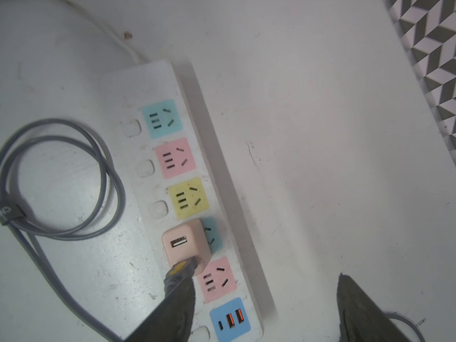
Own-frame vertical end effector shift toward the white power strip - Up
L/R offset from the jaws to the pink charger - Left 65 millimeters
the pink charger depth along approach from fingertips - 65 millimeters
